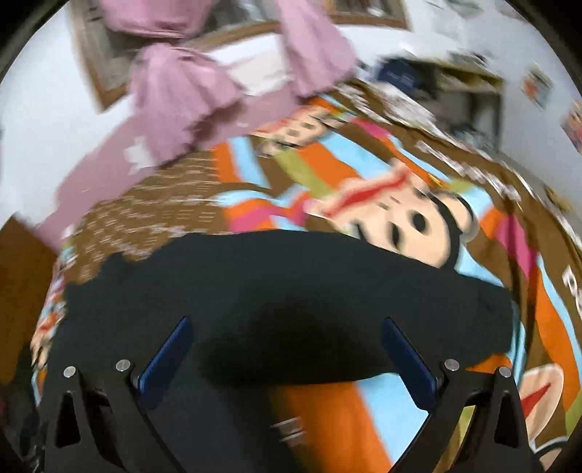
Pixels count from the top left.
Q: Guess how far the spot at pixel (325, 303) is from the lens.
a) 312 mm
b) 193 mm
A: b
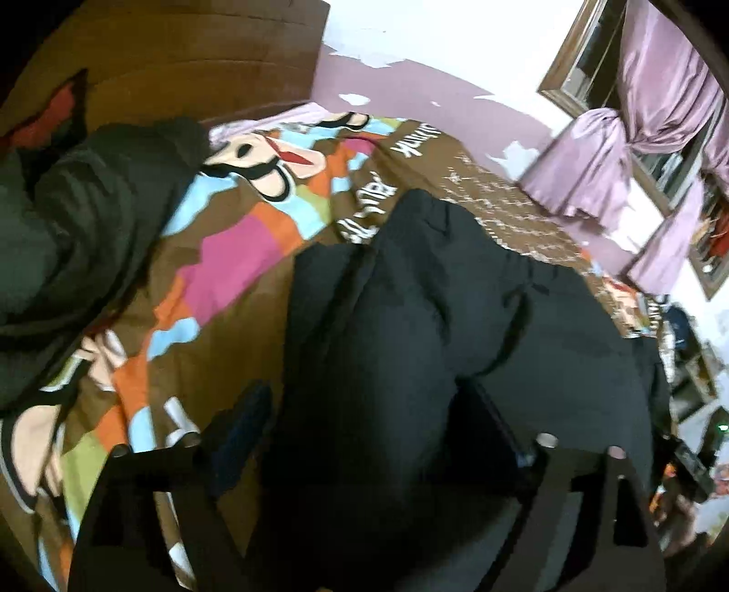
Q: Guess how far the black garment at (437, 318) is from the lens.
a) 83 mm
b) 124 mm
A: b
